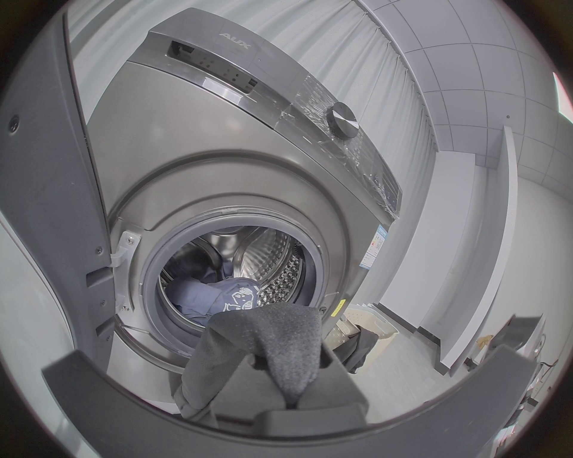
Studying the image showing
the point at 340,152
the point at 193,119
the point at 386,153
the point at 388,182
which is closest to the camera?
the point at 193,119

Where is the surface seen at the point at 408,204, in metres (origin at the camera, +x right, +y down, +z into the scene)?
(1.498, -0.290, 1.603)

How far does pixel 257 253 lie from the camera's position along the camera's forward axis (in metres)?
0.556

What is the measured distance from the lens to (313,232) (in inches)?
10.49

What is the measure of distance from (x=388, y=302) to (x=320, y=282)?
7.833ft

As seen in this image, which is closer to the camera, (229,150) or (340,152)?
(229,150)

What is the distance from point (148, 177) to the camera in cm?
13.2

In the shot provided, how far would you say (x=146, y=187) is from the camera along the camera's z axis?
0.449ft

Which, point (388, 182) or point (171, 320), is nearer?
point (171, 320)

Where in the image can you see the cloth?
(269, 346)

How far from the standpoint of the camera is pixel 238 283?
1.613ft

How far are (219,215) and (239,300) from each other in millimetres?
368

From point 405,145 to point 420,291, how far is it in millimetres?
1904

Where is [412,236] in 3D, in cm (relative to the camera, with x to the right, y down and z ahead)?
(194.1, 12.2, 197.9)

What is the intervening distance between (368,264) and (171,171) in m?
0.445

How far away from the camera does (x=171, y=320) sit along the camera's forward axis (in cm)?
23.1

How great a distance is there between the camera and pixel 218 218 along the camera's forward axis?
18.1 cm

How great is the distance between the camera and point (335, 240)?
11.64 inches
